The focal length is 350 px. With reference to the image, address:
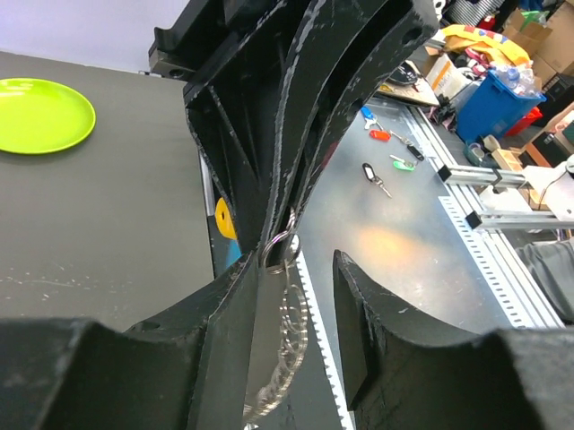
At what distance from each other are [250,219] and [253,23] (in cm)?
7.6

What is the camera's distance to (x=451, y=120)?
109.02 inches

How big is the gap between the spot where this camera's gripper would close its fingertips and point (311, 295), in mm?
334

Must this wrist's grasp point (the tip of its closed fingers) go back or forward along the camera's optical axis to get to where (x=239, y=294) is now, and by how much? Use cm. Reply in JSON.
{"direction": "back", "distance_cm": 4.8}

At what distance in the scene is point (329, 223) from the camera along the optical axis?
561 millimetres

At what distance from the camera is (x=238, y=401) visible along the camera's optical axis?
9.9 cm

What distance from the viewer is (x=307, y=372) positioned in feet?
1.325

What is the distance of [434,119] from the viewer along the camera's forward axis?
279.6 centimetres

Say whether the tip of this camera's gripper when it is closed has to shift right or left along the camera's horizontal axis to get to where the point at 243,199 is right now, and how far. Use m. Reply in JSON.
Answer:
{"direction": "left", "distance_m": 0.022}

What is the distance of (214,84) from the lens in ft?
0.471

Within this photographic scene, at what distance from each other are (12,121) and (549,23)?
417.4 centimetres

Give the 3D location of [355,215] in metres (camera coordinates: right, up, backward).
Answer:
(0.108, 0.000, -0.594)

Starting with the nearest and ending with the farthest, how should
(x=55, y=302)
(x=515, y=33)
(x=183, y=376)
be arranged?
(x=183, y=376) → (x=55, y=302) → (x=515, y=33)

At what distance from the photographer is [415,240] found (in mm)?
608

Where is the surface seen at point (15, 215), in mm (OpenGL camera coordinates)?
(-318, 0, -399)

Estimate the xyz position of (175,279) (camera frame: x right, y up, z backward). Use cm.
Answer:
(-14.0, -7.8, -42.1)

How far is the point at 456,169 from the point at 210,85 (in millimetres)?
716

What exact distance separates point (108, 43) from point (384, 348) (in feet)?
2.413

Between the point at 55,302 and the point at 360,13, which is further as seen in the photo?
the point at 55,302

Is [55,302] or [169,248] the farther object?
[169,248]

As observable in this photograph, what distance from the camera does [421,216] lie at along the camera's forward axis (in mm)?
653

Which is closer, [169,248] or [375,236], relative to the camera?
[169,248]

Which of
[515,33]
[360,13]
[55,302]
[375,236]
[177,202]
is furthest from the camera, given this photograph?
[515,33]

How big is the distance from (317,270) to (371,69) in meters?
0.394

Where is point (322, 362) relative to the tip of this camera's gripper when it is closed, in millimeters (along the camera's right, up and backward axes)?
(36, -156, -268)

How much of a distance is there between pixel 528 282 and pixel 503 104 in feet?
7.331

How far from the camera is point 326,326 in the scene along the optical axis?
0.450m
